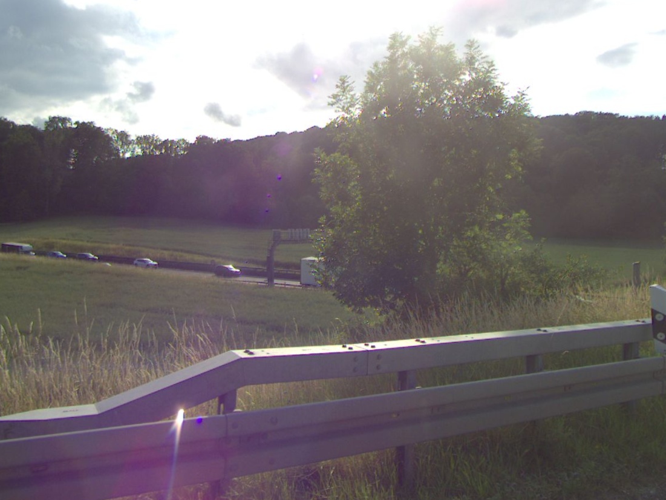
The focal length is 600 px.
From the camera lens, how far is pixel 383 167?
1399 centimetres

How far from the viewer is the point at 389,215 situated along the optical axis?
13.3 meters

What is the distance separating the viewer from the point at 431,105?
46.9 ft

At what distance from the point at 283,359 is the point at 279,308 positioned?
61.9ft

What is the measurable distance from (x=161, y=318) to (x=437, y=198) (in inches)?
1012

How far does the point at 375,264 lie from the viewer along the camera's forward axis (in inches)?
530

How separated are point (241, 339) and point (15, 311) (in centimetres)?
1641

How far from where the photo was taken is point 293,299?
50.2 meters

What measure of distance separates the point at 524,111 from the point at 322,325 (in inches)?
999

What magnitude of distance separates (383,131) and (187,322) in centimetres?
2533

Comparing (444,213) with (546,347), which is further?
(444,213)

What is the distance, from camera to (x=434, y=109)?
1262 cm

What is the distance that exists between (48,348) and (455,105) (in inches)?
766

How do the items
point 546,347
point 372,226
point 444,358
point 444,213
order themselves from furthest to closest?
point 372,226
point 444,213
point 546,347
point 444,358

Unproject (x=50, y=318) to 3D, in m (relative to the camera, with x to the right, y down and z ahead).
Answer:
(-16.49, 3.91, 33.13)

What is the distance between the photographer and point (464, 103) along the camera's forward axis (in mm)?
12811

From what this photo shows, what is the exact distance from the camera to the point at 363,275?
44.7 ft

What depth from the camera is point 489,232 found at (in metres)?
15.2

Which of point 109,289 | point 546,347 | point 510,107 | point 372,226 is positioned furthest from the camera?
point 109,289

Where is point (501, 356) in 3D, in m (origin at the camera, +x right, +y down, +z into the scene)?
(1.18, 0.72, 4.45)

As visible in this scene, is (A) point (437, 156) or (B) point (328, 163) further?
(B) point (328, 163)

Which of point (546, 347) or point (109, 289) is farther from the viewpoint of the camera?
point (109, 289)

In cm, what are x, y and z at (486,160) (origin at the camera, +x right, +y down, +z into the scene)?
(323, -185, 1327)
